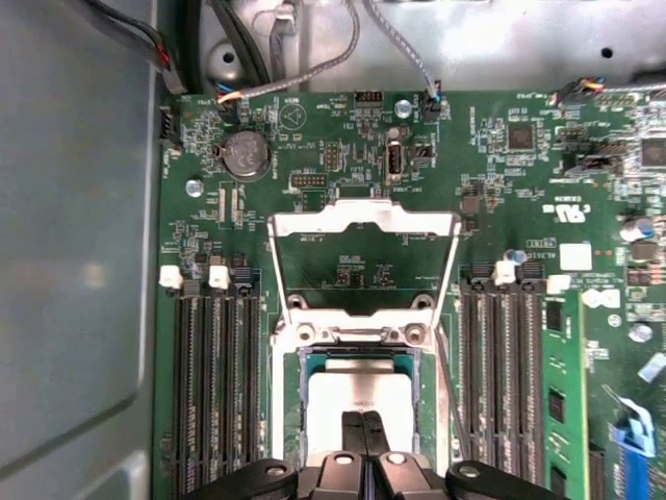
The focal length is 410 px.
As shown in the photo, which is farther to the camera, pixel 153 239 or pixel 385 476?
pixel 153 239

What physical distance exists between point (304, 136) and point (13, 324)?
0.423ft

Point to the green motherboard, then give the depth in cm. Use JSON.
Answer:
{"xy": [500, 199], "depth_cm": 18.2}

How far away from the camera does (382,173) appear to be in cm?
18.5

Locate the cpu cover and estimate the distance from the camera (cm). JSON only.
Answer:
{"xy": [364, 218], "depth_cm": 13.0}

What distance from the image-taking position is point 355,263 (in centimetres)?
18.2

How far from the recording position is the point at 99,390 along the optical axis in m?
0.146

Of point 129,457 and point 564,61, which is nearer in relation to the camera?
point 129,457

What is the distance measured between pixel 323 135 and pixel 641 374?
0.173 meters

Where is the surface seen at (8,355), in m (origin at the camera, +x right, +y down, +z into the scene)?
(-0.086, 0.027, 0.107)

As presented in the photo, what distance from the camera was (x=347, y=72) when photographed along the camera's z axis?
20.3 centimetres

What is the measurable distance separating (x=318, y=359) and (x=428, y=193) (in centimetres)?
8.7

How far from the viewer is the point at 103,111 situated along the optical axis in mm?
149

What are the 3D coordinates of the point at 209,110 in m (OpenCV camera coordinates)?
(-0.057, -0.067, 0.190)

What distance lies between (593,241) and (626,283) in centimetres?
2.3

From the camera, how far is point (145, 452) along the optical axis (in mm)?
177

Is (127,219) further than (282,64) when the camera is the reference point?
No

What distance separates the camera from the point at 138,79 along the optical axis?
0.173m

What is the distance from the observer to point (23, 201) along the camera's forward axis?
112 millimetres
